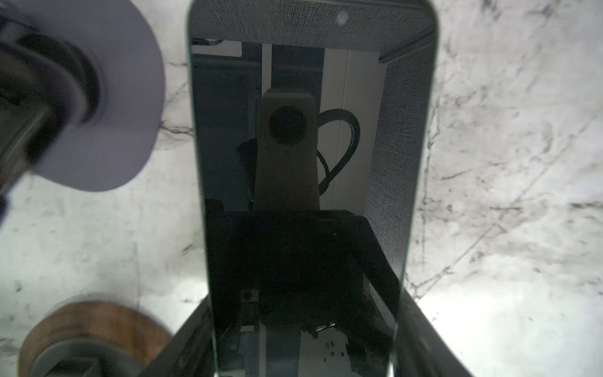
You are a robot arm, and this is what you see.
### Quick one: the spot at pixel 48,289 nearer the lens than the spot at pixel 436,57? True or false?
false

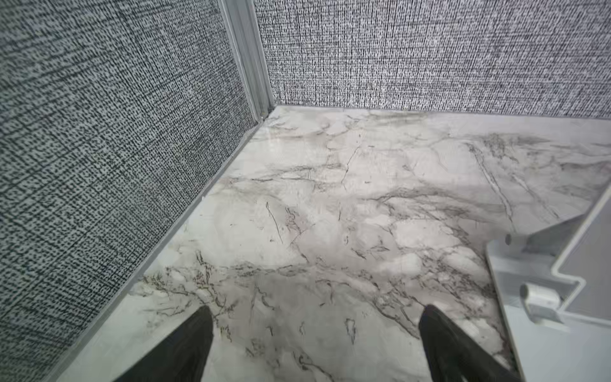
### Quick one: the spot at pixel 87,298 nearer the lens than the spot at pixel 208,82? True or false?
true

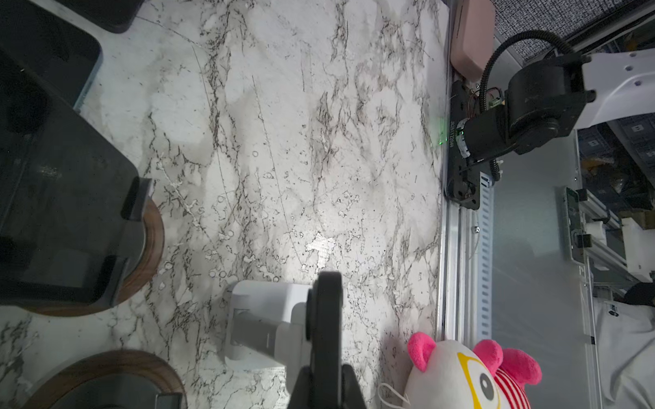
### Quick one: the spot at pixel 442,378 nearer the lens than the spot at pixel 564,75? True or false?
true

